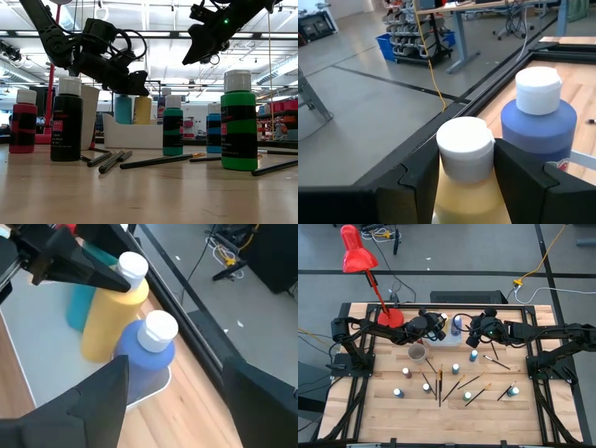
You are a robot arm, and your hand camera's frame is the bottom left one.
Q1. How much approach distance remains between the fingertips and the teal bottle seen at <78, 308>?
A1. Approximately 225 millimetres

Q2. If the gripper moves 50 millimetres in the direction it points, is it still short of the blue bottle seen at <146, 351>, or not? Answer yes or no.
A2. Yes

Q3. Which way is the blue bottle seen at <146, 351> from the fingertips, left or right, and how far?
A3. 19 millimetres left

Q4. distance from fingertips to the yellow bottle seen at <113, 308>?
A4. Approximately 151 millimetres

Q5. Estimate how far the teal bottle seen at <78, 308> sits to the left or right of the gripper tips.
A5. 113 millimetres left

